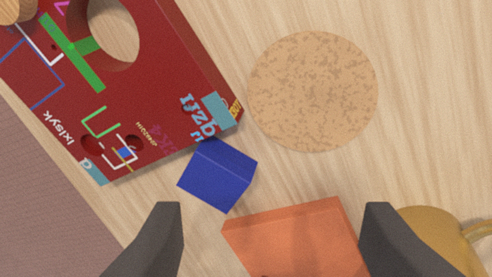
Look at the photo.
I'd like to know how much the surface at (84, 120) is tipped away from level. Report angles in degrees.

0

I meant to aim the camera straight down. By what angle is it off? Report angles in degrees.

34

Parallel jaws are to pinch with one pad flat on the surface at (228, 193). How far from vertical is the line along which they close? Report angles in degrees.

0

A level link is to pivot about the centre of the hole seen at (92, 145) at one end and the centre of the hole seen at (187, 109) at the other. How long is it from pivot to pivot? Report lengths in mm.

100

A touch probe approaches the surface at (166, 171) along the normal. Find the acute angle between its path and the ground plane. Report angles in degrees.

90

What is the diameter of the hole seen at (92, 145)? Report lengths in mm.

22

